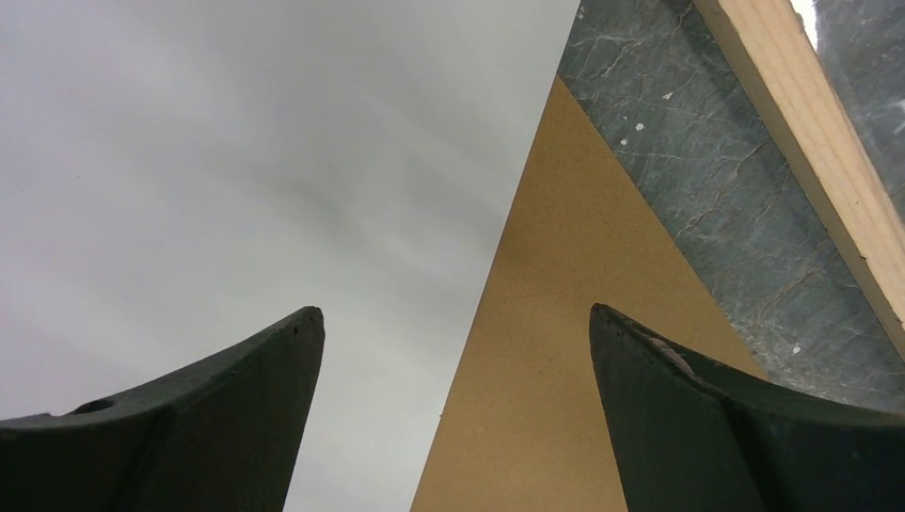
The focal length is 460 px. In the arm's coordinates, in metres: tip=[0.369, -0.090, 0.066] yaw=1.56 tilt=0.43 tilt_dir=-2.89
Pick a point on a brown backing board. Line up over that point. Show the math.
Brown backing board: at (520, 458)
Spot straight below the gripper: (469, 246)
Error right in the picture ≈ 0.029 m
Error up in the picture ≈ -0.130 m
Picture right, in the arm's axes = (cos(yaw), sin(yaw)) = (cos(1.56), sin(1.56)) = (0.011, 1.000)
Picture up, in the arm's axes = (-sin(yaw), cos(yaw)) = (-1.000, 0.011)
Move = error right × picture right + error up × picture up = 0.029 × (0.011, 1.000) + (-0.130) × (-1.000, 0.011) = (0.130, 0.028) m
Goal = tip + move = (0.369, -0.090) + (0.130, 0.028) = (0.499, -0.062) m
Distance to move = √(0.130² + 0.028²) = 0.133 m
Lined up before moving (within 0.02 m)? 0.133 ≥ 0.02, so no
